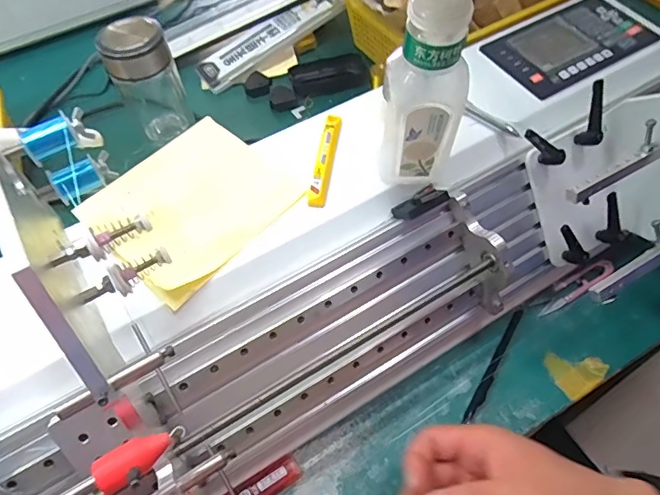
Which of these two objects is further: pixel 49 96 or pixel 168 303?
pixel 49 96

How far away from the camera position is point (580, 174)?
0.466m

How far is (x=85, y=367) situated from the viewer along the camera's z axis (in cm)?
26.2

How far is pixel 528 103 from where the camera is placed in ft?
1.587

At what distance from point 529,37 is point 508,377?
351 millimetres

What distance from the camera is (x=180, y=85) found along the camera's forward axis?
1.860 feet

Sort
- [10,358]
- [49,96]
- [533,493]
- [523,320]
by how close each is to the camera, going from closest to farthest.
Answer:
[533,493]
[10,358]
[523,320]
[49,96]

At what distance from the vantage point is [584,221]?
0.477 m

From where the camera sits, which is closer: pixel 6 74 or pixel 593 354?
pixel 593 354

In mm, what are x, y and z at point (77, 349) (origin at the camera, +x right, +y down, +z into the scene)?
(-135, 55, 259)

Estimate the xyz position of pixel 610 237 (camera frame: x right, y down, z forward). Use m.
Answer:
(0.272, -0.009, 0.475)

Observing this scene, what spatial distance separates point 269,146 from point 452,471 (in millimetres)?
309

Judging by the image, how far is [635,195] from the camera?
46.6 cm

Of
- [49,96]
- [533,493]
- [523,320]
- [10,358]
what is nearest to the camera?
[533,493]

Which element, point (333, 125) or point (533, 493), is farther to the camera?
point (333, 125)

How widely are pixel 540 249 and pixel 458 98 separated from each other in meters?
0.192

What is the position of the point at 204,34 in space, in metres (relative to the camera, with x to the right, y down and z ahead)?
(-0.192, -0.327, 0.763)

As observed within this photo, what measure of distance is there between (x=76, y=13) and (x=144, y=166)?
1.741 ft

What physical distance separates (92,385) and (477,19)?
648 millimetres

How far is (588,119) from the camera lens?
0.442 meters

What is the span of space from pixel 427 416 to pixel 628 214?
282 mm

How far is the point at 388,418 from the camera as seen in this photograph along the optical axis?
0.444 m

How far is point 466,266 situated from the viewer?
1.466ft
